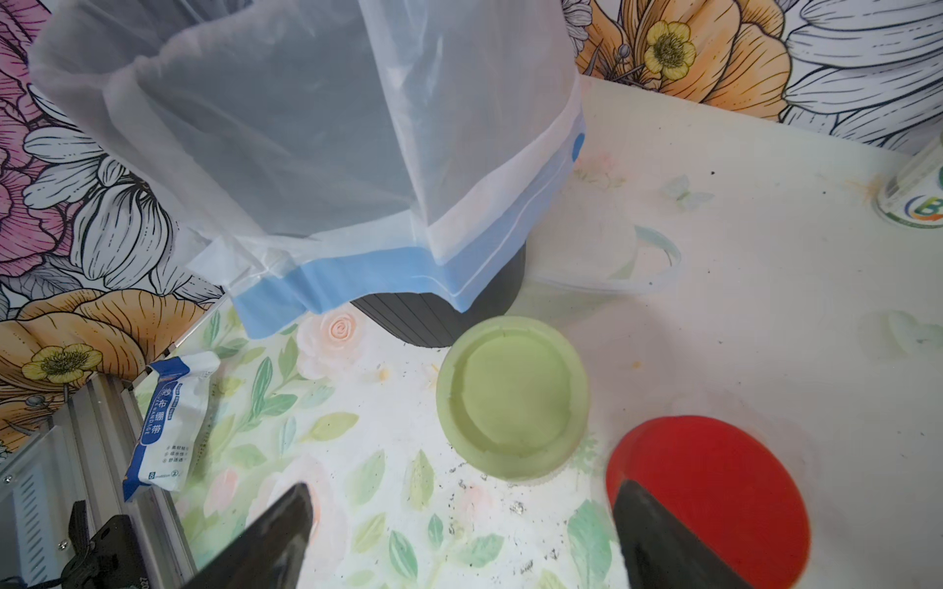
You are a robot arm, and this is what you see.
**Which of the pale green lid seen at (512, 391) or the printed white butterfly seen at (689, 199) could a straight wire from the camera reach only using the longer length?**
the printed white butterfly

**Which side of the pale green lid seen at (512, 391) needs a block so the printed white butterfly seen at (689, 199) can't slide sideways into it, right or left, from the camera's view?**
right

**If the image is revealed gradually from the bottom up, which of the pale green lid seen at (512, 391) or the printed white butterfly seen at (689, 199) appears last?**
the printed white butterfly

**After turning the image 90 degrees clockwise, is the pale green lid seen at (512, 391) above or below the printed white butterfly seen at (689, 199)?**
above

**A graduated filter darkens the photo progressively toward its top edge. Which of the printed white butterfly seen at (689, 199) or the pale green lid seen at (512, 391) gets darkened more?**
the printed white butterfly

